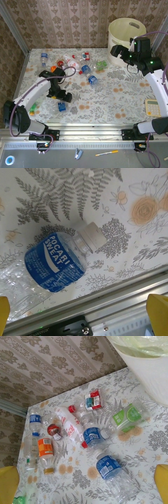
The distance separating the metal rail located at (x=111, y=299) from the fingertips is 190 mm.
